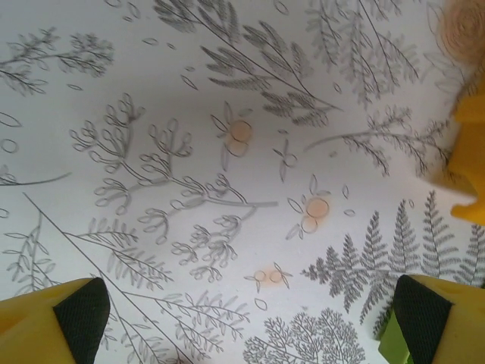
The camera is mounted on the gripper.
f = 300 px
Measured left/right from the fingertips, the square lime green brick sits 8.3 centimetres right.
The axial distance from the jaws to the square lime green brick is 4.0 centimetres.
